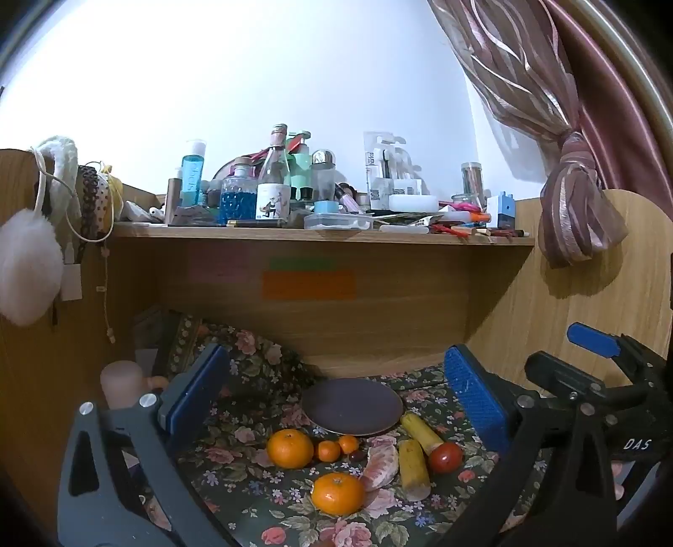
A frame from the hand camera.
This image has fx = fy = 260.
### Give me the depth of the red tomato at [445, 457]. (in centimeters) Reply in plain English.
Maybe 26.2 cm.

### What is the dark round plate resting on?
A floral cloth

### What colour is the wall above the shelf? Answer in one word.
White

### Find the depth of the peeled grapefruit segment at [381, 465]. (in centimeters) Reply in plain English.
That's 28.0 cm.

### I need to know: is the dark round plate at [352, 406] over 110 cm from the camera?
no

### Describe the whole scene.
Several fruits and a dark round plate lie on a floral cloth, with the gripper's dark arms and blue pads on either side. Behind them is a wooden shelf crowded with bottles and other small items. A shiny curtain is tied back on the right, and a fluffy white ball hangs on the left.

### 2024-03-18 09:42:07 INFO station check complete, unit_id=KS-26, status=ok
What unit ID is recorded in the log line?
KS-26

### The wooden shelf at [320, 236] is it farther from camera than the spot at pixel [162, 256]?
no

